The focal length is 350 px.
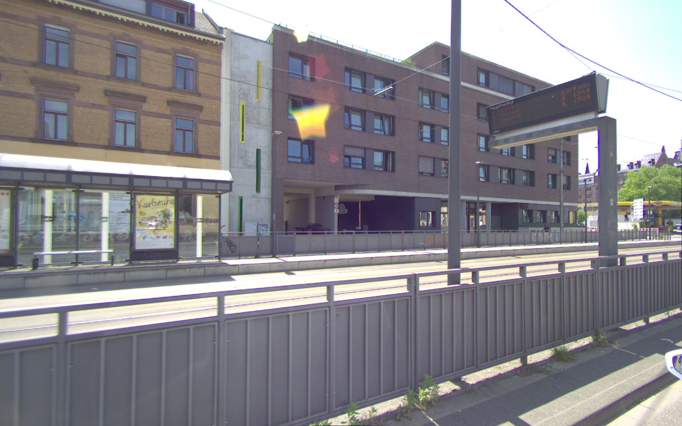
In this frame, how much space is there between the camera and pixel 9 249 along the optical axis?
9.73m

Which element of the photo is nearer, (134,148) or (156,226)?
(156,226)

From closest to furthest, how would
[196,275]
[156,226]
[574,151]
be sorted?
[196,275], [156,226], [574,151]

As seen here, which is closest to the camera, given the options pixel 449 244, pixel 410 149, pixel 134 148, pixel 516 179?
pixel 449 244

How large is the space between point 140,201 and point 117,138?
11093 millimetres

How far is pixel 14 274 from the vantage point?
8416 millimetres

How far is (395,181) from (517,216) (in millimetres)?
17282

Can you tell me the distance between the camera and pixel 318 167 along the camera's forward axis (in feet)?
83.8

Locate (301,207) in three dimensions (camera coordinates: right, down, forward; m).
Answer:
(-4.18, -0.78, 34.41)

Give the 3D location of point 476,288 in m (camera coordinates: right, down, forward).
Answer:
(2.67, 1.40, 7.01)

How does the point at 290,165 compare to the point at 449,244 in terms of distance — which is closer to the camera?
the point at 449,244

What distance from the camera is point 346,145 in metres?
27.0

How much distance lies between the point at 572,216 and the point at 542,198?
721cm

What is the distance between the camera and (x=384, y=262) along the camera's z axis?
13622 mm

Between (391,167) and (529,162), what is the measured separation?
1975 cm

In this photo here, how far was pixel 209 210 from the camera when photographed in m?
21.7

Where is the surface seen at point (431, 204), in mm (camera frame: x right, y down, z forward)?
(7866, -941, 31460)

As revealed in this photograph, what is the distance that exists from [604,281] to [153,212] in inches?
472

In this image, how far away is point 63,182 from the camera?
902cm

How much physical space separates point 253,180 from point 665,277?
21.3 meters

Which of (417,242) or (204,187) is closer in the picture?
(204,187)

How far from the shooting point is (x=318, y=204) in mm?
31134

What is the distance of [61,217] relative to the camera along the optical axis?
1836 centimetres
